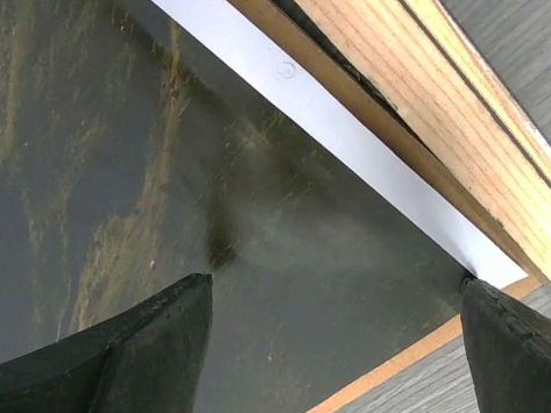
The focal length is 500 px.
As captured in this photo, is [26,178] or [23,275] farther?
[23,275]

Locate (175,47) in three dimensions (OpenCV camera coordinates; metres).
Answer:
(-0.022, -0.036, 0.120)

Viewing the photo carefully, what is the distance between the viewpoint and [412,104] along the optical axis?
0.12 meters

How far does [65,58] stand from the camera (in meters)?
0.13

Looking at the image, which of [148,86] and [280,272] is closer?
[148,86]

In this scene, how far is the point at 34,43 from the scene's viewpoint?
0.418ft

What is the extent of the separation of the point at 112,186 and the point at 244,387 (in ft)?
0.30

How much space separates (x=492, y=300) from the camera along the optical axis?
113mm

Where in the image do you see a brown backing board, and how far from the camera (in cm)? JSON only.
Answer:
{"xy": [351, 393], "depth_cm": 18.2}

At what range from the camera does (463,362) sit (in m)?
0.17

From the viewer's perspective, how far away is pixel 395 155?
0.12 metres

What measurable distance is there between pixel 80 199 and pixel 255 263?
0.05 m

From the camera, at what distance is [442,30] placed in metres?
0.11

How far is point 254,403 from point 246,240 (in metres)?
0.08

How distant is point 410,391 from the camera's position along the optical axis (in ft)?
0.59

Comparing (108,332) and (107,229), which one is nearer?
(108,332)

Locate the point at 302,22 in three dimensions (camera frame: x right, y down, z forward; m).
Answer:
(0.006, -0.041, 0.114)

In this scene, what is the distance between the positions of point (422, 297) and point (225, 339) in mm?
69
